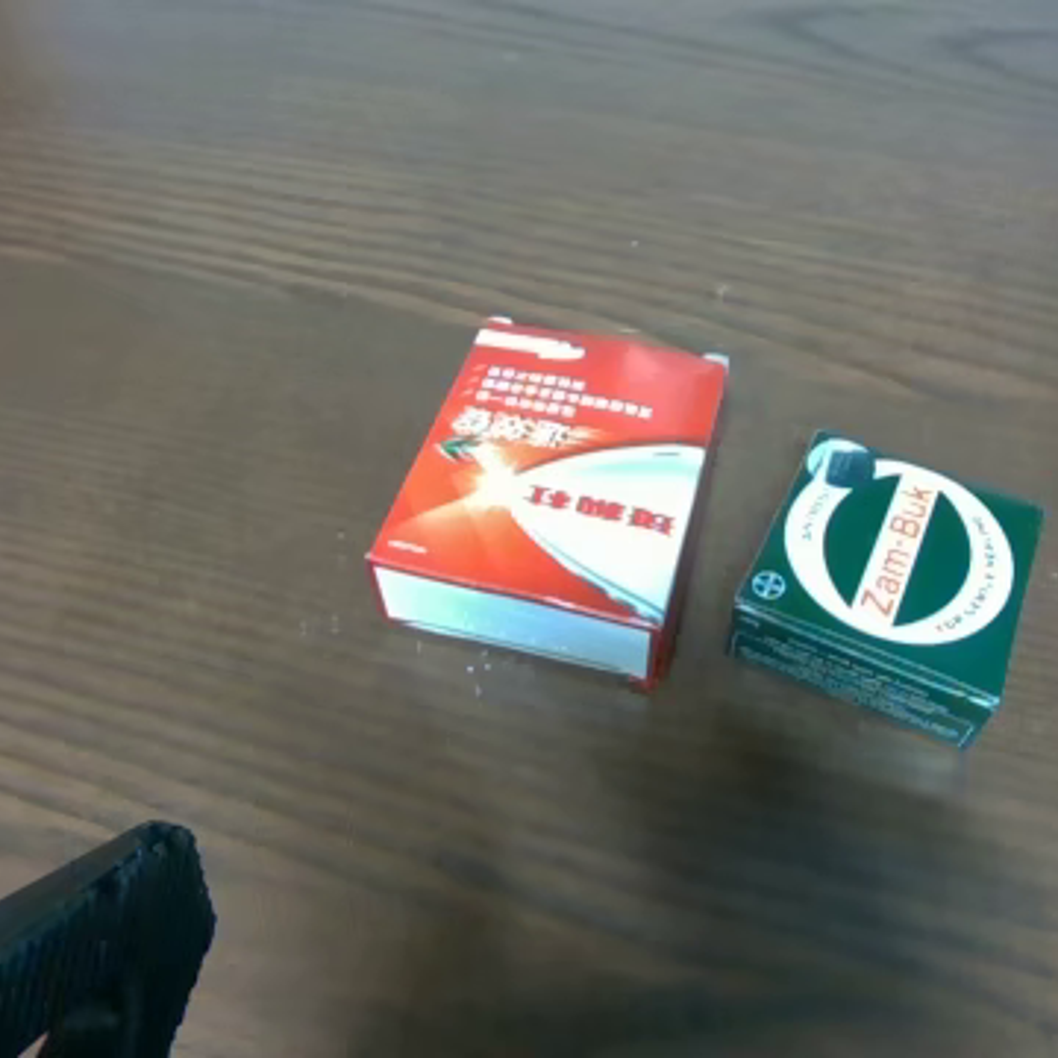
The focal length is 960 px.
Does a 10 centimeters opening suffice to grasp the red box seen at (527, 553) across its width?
yes

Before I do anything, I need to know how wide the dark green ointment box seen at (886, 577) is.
about 6 centimeters

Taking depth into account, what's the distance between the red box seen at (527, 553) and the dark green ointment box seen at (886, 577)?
about 8 centimeters

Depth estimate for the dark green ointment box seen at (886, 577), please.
about 23 centimeters

